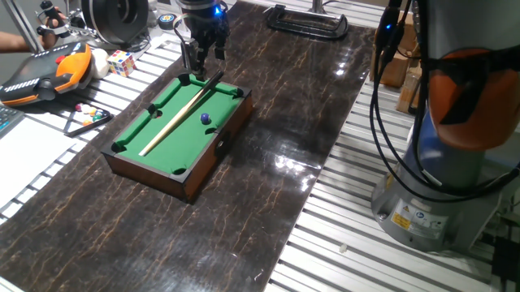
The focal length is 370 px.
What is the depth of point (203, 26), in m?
0.721
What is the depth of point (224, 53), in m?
0.849
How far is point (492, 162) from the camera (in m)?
0.514
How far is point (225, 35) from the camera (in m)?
0.833
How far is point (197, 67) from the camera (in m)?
0.775
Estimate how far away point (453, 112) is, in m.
0.491
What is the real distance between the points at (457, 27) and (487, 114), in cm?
11.6
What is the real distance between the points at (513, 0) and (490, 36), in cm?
4.3
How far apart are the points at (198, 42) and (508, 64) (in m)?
0.525
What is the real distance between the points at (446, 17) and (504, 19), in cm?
6.1
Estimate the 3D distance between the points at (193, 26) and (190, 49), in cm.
4.6
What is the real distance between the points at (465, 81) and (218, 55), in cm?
54.1
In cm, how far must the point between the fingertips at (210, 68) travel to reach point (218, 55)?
4.4
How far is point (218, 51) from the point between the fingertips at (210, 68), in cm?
4.6
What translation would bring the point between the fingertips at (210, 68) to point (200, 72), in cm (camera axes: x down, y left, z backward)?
1.8, 1.6, 4.7
